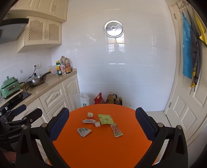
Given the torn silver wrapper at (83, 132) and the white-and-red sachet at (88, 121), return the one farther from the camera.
white-and-red sachet
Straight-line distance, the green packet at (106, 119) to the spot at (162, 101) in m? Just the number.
1.420
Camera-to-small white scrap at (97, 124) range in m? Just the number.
0.393
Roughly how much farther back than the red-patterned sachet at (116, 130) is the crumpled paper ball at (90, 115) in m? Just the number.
0.090
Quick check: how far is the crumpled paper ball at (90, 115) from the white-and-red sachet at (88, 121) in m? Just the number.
0.047
